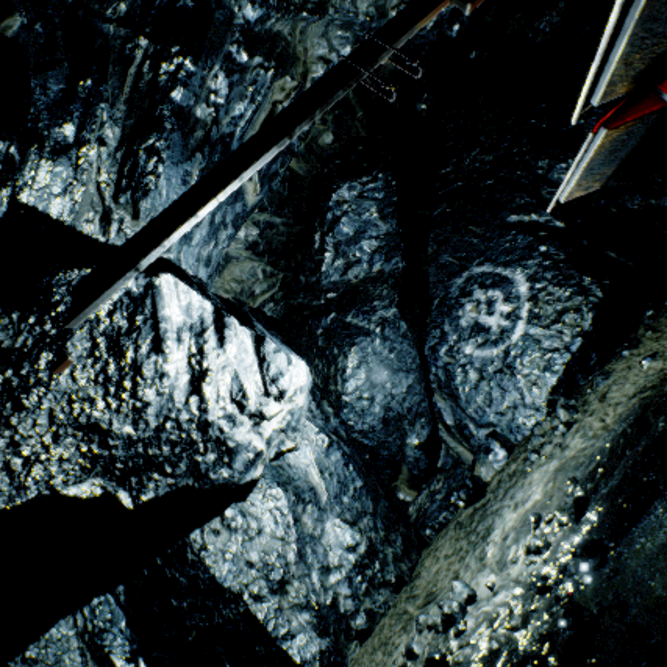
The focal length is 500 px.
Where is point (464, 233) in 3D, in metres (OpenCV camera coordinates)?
(2.69, -2.14, 10.56)

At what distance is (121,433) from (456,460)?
7845mm

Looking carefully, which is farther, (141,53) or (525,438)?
(525,438)

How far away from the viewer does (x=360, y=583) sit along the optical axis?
8265mm

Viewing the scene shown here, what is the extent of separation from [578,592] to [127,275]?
4945mm

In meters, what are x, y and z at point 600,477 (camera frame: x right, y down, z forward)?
(2.92, 1.54, 6.07)

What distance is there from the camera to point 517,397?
31.1ft

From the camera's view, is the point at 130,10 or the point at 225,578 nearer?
the point at 130,10

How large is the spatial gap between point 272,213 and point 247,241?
711mm

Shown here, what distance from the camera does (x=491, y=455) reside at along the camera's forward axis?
9364 millimetres

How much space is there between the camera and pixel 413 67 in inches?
362

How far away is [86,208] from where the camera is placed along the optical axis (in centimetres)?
443

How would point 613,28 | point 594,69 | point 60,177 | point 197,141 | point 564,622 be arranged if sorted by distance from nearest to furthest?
point 613,28, point 594,69, point 60,177, point 564,622, point 197,141

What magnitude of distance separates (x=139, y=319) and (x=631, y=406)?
589 cm

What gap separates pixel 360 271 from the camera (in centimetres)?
1074

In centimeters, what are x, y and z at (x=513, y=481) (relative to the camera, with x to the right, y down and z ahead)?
(262, 215, 804)

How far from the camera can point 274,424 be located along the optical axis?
251 inches

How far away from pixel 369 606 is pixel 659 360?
5439 mm

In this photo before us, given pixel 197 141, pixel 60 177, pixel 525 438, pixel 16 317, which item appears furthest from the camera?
pixel 525 438

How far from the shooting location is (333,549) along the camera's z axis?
27.6ft

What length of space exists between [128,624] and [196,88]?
673cm

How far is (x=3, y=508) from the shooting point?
9.70ft

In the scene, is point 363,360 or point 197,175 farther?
point 363,360
